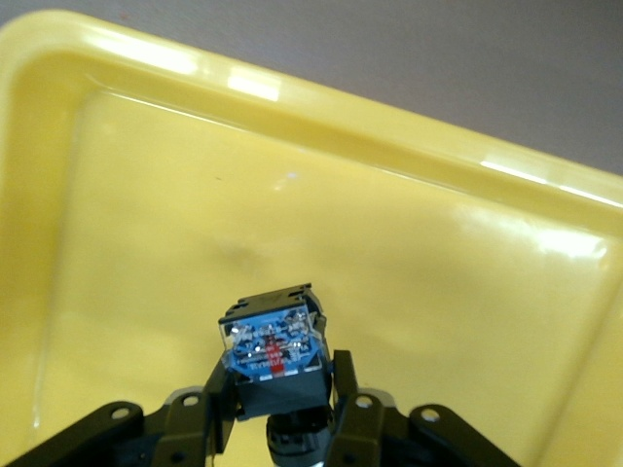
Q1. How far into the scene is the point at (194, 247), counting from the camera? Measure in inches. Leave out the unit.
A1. 7.3

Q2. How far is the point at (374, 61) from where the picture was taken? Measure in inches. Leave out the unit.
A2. 6.8

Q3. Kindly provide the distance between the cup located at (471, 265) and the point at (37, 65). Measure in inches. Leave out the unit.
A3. no cup visible

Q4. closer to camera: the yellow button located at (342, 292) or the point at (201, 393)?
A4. yellow button not visible

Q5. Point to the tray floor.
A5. (175, 224)

